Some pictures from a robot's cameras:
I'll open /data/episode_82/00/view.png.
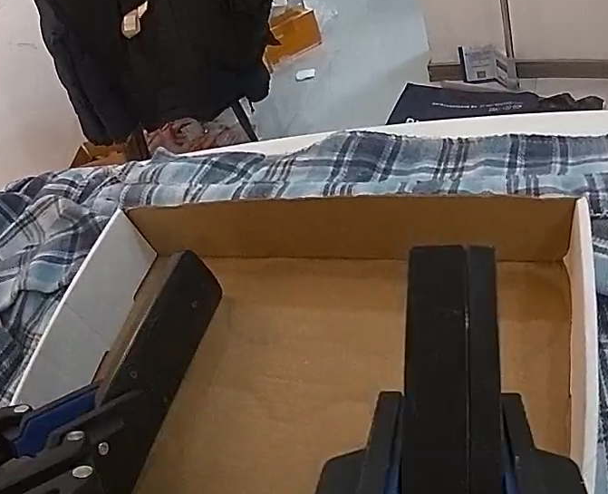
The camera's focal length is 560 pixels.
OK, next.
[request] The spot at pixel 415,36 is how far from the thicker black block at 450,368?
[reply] About 2.127 m.
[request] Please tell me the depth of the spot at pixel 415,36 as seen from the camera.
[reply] About 2.025 m.
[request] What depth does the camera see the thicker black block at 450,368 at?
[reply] About 0.108 m.
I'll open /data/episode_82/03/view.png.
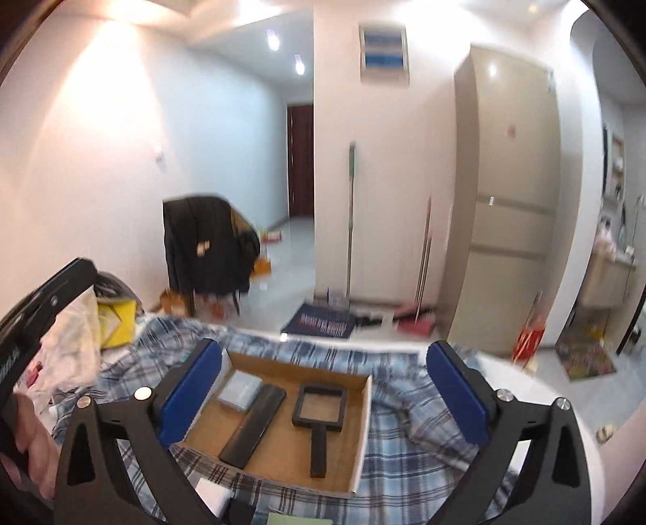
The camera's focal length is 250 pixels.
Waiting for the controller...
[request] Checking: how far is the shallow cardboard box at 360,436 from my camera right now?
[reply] About 0.257 m.
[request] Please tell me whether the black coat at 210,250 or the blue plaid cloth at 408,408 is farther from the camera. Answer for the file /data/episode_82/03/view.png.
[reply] The black coat.
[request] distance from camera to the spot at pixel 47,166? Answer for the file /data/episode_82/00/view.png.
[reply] About 1.869 m.
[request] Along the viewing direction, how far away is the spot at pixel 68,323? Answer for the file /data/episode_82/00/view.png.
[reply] About 0.264 m.
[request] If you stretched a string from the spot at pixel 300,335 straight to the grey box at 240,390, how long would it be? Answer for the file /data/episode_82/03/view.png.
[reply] About 1.250 m.
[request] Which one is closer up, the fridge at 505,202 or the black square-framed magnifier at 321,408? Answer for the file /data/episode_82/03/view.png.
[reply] The black square-framed magnifier.
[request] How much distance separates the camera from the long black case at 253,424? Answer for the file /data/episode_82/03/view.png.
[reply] About 0.280 m.
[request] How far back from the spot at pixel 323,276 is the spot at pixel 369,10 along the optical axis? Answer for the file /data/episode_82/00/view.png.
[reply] About 2.075 m.
